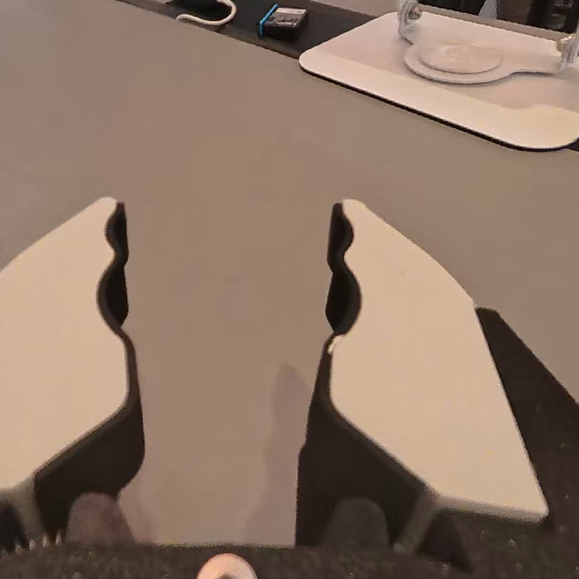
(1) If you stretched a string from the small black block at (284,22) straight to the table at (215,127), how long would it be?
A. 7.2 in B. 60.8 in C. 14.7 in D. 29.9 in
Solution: A
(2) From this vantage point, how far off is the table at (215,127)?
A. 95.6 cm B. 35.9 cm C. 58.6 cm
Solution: B
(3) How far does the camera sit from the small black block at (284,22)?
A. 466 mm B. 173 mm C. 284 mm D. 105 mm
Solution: A
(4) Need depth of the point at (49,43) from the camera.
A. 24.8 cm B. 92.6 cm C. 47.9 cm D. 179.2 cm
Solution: C
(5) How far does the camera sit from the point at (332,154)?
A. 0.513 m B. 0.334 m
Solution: B
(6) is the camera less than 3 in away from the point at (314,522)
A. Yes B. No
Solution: B
